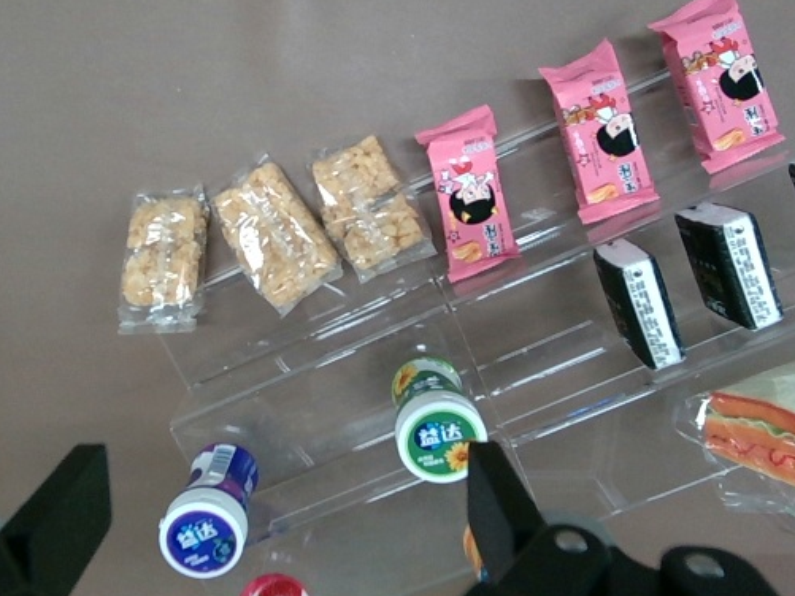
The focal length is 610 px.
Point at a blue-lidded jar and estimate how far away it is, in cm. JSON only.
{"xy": [203, 527], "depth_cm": 38.6}
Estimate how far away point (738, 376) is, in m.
0.385
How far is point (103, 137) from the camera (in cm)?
52.1
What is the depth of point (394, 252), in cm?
46.9
